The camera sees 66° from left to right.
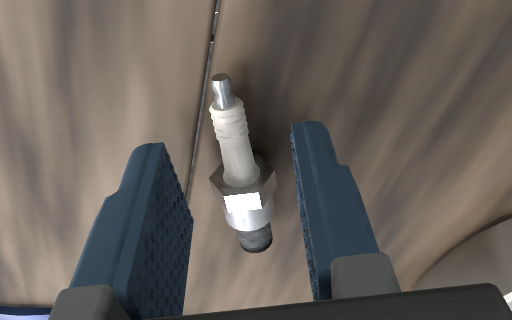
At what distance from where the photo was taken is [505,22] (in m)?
0.119

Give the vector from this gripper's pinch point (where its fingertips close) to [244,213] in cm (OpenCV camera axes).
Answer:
(0.2, 1.3, 0.9)

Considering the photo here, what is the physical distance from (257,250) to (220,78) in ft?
0.247

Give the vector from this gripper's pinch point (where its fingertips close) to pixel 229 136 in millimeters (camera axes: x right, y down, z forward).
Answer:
(-2, -13, -7)

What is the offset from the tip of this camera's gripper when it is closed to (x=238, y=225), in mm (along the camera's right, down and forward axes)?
(0, 19, 14)

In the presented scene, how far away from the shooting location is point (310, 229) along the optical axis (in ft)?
0.281

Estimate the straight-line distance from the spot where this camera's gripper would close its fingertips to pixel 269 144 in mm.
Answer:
22

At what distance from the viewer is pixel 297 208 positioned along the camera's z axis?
0.169 m

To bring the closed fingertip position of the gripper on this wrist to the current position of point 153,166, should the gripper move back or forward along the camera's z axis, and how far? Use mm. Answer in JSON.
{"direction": "back", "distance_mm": 20}

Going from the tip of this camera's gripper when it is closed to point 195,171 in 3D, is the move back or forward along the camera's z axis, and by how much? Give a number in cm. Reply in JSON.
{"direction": "forward", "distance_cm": 2.3}

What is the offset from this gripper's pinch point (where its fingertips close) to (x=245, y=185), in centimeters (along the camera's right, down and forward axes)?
(0.3, 0.3, 0.5)

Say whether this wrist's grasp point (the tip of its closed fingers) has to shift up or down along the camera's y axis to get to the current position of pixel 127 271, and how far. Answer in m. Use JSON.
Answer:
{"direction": "down", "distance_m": 0.018}

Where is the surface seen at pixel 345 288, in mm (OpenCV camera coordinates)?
(16, 23, 72)

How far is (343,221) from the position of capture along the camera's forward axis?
0.085 m

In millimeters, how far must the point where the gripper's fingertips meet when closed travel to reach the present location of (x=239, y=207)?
13

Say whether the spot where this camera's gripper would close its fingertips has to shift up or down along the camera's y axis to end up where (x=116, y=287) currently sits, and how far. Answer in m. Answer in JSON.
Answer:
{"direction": "down", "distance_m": 0.021}

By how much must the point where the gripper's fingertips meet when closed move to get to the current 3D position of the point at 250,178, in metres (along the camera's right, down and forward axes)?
(0.004, 0.001, 0.005)

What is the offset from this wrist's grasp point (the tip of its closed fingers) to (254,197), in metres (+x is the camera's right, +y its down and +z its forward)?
(0.006, 0.007, 0.003)

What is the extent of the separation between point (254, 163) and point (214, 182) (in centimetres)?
1.6
